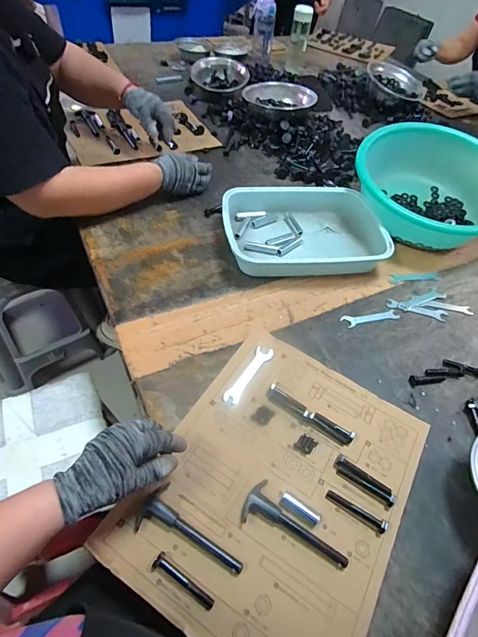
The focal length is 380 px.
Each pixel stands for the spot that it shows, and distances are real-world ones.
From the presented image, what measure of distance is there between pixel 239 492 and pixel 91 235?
575 mm

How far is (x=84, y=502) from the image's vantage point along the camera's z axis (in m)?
0.368

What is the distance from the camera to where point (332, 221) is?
0.848 metres

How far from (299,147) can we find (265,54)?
70.3cm

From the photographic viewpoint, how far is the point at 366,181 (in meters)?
0.814

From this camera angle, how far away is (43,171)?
2.512ft

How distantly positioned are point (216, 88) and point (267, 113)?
30.5 cm

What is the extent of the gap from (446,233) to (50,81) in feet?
2.909

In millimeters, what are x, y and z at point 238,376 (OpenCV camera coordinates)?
(-1, 89, 576)

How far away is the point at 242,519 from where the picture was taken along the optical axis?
45.1cm

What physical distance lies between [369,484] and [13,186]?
0.846 m

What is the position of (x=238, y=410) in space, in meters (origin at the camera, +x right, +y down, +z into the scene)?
(-0.001, 0.134, 0.546)

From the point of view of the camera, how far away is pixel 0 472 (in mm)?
689

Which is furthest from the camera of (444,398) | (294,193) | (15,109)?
(294,193)

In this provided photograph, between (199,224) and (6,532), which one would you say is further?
(199,224)

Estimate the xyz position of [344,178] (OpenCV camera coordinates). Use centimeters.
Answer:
(27.4, -36.4, 97.7)

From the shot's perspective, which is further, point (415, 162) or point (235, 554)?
point (415, 162)

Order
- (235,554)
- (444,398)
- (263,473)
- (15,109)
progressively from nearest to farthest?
1. (235,554)
2. (263,473)
3. (444,398)
4. (15,109)

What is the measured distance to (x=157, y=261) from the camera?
2.382ft

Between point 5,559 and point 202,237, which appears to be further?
point 202,237

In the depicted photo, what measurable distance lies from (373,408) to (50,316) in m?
1.499

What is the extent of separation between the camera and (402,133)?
0.882 m

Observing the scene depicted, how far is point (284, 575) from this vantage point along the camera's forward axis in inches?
16.77
